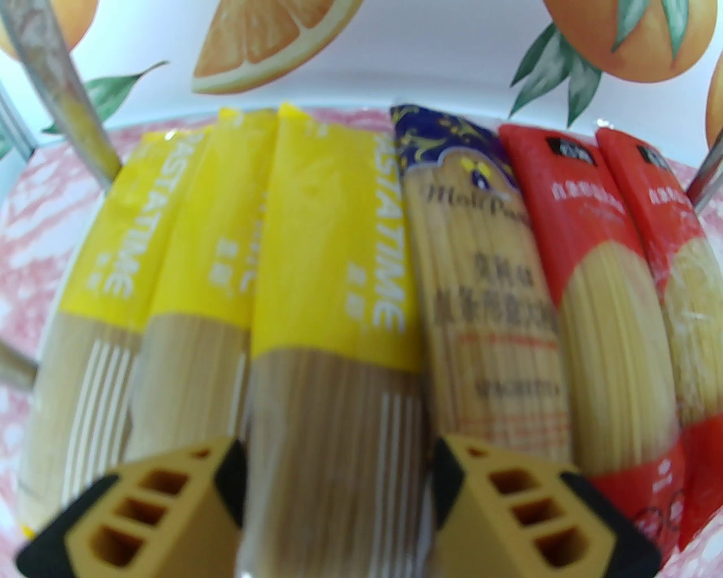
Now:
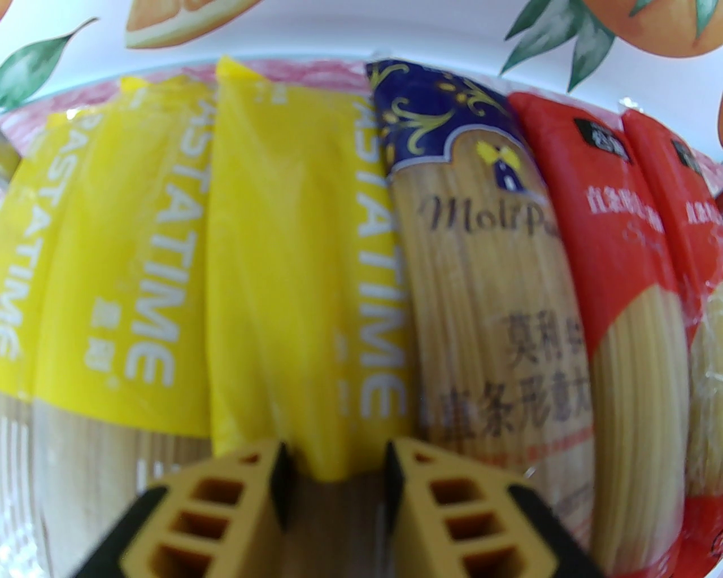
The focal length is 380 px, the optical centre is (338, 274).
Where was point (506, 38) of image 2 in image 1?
[511, 85]
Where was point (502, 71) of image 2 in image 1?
[511, 114]
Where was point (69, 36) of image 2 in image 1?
[138, 75]
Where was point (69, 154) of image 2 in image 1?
[179, 158]
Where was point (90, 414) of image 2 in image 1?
[206, 315]
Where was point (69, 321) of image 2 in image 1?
[194, 256]
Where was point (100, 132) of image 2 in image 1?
[209, 144]
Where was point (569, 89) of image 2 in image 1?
[568, 124]
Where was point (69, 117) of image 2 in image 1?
[167, 136]
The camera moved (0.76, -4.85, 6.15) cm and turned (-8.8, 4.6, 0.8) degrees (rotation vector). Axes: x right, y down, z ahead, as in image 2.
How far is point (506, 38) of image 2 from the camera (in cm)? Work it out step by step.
Same point in image 1: (511, 85)
Lens distortion: too large to triangulate
Depth by eye: about 26.1 cm
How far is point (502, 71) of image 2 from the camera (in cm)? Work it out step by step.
Same point in image 1: (511, 114)
Lens distortion: too large to triangulate
Depth by eye: about 29.5 cm
